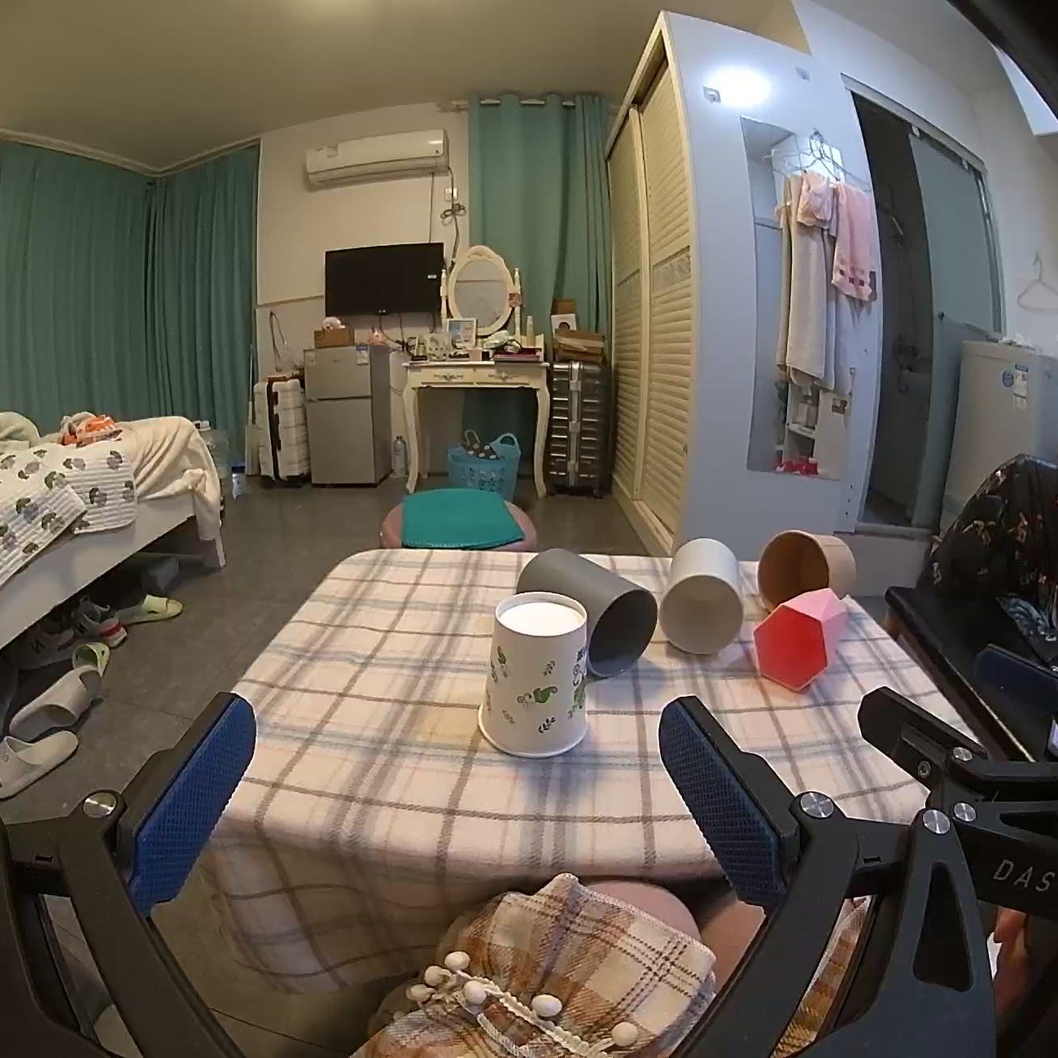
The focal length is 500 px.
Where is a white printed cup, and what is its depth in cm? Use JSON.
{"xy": [535, 703], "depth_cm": 27.4}
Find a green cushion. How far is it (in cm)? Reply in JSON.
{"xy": [466, 519], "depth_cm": 83.0}
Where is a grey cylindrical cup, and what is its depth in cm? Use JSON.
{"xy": [629, 618], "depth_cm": 37.3}
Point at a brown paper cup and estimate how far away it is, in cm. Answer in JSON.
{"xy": [797, 563], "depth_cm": 42.8}
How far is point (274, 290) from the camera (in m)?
2.833
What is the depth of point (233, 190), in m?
2.569
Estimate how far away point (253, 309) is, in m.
2.915
